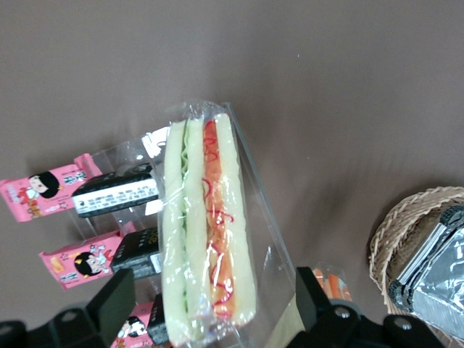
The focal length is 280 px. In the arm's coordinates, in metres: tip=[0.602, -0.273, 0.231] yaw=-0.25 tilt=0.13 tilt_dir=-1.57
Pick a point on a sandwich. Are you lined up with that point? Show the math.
Sandwich: at (208, 232)
Spot straight below the gripper: (217, 270)
Error right in the image ≈ -0.006 m
Error up in the image ≈ 0.014 m
Image right, in the arm's axes = (cos(yaw), sin(yaw)) = (cos(-0.25), sin(-0.25)) = (0.969, -0.247)
Image up, in the arm's axes = (-sin(yaw), cos(yaw)) = (0.247, 0.969)
Move = error right × image right + error up × image up = -0.006 × (0.969, -0.247) + 0.014 × (0.247, 0.969) = (-0.002, 0.015) m
Goal = tip + move = (0.602, -0.273) + (-0.002, 0.015) = (0.600, -0.258) m
Distance to move = √((-0.002)² + 0.015²) = 0.015 m
Lined up (within 0.02 m)? 0.015 < 0.02, so yes
